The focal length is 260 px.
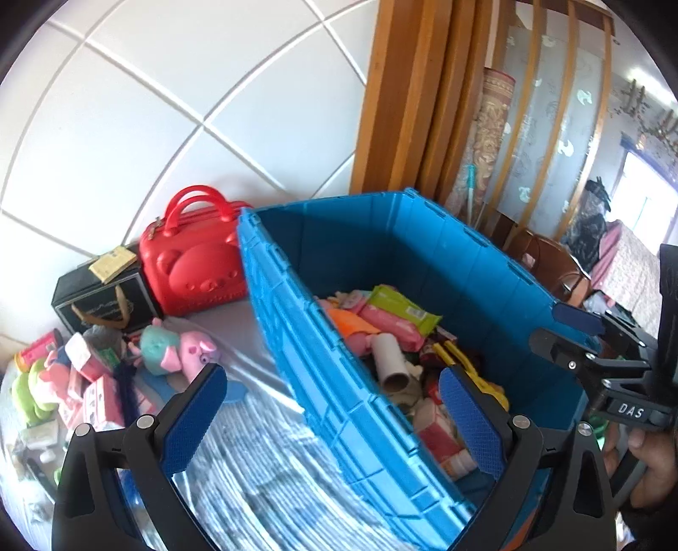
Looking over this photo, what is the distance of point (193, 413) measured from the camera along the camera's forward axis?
76 millimetres

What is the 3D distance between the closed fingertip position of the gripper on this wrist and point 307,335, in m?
0.135

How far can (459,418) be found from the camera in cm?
8.7

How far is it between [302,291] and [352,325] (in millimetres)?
176

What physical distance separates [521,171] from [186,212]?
1520 millimetres

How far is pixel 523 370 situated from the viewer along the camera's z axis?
409mm

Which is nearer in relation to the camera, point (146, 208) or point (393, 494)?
point (393, 494)

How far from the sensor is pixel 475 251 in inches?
18.52

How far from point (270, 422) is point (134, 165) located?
637 millimetres

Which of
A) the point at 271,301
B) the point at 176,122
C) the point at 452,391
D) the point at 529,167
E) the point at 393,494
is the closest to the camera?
the point at 452,391

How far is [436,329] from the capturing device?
0.570 metres

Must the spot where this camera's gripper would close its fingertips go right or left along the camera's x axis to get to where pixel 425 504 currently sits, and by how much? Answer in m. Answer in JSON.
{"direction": "right", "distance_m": 0.073}

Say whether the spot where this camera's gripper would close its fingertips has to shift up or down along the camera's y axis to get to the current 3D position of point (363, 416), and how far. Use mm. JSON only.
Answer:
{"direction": "down", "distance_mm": 73}

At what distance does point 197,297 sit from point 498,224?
1.624 meters

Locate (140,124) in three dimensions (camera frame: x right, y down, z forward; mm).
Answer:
(-428, -363, 367)

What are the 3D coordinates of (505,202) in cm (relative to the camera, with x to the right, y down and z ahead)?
(97.5, -50.0, 120.5)

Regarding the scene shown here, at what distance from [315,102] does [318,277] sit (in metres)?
0.490

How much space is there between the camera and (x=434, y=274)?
57.5 centimetres

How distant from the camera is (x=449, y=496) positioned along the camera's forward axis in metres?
0.135

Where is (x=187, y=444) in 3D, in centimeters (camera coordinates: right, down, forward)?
(-5.1, 5.4, 6.9)

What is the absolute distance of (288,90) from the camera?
0.523 m

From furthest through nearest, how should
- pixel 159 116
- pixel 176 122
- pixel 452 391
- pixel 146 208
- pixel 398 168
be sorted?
pixel 398 168, pixel 146 208, pixel 176 122, pixel 159 116, pixel 452 391

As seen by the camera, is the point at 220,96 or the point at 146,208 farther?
the point at 146,208

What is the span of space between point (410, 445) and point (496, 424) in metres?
0.134

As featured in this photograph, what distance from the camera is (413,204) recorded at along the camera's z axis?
0.580 m

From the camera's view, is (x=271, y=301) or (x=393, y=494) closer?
(x=393, y=494)

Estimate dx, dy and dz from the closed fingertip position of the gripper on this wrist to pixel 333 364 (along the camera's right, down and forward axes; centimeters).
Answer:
(-0.1, 3.4, 10.5)
